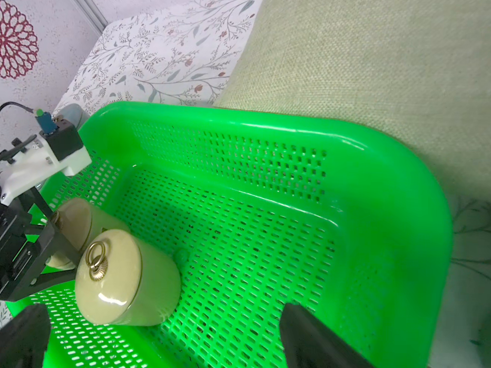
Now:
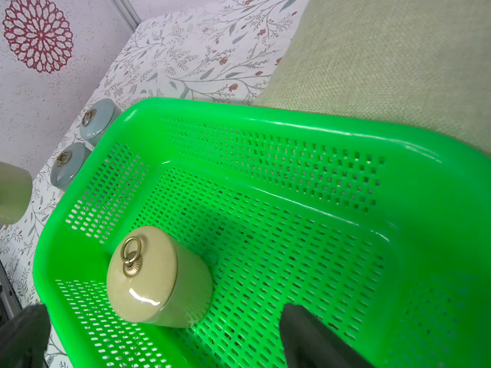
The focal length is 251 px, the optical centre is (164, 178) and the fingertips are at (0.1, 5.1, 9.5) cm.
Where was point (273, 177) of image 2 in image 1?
[236, 174]
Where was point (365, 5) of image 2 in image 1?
[304, 12]
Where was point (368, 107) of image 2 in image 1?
[310, 106]
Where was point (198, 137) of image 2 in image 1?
[164, 139]
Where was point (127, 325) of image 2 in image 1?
[102, 330]
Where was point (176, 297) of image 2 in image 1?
[147, 296]
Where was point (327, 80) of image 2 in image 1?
[274, 81]
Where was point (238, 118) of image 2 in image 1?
[199, 119]
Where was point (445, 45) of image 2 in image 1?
[369, 49]
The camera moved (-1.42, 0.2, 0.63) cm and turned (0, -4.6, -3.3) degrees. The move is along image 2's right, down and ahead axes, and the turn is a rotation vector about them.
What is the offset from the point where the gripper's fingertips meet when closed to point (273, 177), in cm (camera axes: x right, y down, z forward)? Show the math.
Same point in image 1: (236, 174)
Lens distortion: small
With the camera's turn undone = (236, 174) rotated by (0, 4.6, 3.3) degrees = (258, 179)
Disparity in x = 258 - 273 = -15 px
Pixels from centre = 258 - 164 = 94 px
Depth = (focal length * move right - pixels from centre * move ahead) / disparity = (251 * (-1.42) - 94 * 0.63) / (-15) = (-356.42 - 59.22) / (-15) = -415.64 / (-15) = 27.7 cm
Right of the camera = (x - centre x) * depth / focal length = (273 - 164) * 27.7 / 251 = 12.0 cm
Down from the camera = (y - centre y) * depth / focal length = (177 - 178) * 27.7 / 251 = -0.1 cm
From the fingertips = (right, down, depth) - fingertips = (12.0, -0.1, 27.7) - (0.1, 5.1, 9.5) = (11.9, -5.2, 18.2) cm
Between the fingers? no
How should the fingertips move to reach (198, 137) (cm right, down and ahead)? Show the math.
Same point in image 1: (164, 139)
Lens distortion: small
With the camera's turn undone = (164, 139) rotated by (0, 4.6, 3.3) degrees = (186, 140)
Disparity in x = 186 - 198 = -12 px
Pixels from centre = 186 - 164 = 22 px
Depth = (focal length * move right - pixels from centre * move ahead) / disparity = (251 * (-1.42) - 22 * 0.63) / (-12) = (-356.42 - 13.86) / (-12) = -370.28 / (-12) = 30.9 cm
Right of the camera: about 4.2 cm
Down from the camera: about -4.7 cm
From the fingertips = (right, down, depth) - fingertips = (4.2, -4.7, 30.9) - (0.1, 5.1, 9.5) = (4.1, -9.8, 21.4) cm
Between the fingers? no
